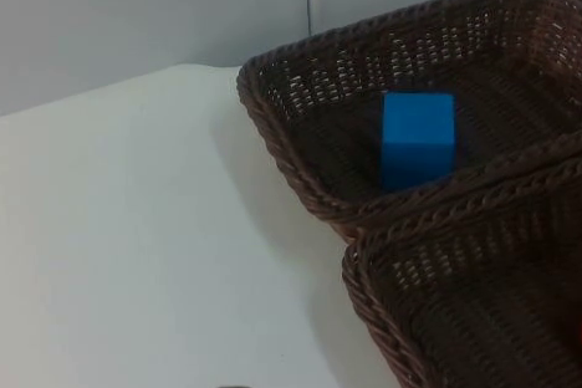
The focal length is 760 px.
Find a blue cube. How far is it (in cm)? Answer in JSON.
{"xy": [418, 147], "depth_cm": 52.8}
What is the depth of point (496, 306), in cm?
49.8
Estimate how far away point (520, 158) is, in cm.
50.6
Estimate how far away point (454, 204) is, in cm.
49.2
